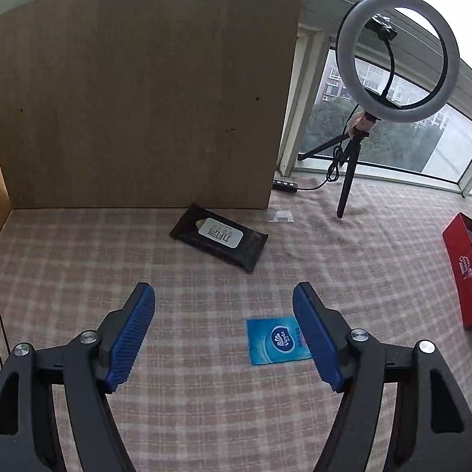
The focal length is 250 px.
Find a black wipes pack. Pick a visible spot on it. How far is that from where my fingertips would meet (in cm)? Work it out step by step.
Where the fingertips would meet: pixel (223, 285), depth: about 13.1 cm
Black wipes pack: pixel (219, 240), depth: about 40.1 cm
Ahead = object depth - fingertip depth = 40.1 - 13.1 = 27.0 cm
Right of the fingertips: about -0.7 cm
Down from the fingertips: about -0.3 cm
Total distance = sqrt(ahead^2 + right^2 + down^2) = sqrt(27.0^2 + (-0.7)^2 + (-0.3)^2) = 27.0 cm
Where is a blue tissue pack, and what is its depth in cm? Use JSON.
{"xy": [274, 342], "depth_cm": 30.3}
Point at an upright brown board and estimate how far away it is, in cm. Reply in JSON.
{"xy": [143, 98], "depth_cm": 33.2}
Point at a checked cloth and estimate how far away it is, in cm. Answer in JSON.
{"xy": [188, 411], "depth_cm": 23.0}
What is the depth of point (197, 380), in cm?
26.0
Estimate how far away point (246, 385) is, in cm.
26.1
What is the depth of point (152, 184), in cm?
41.8
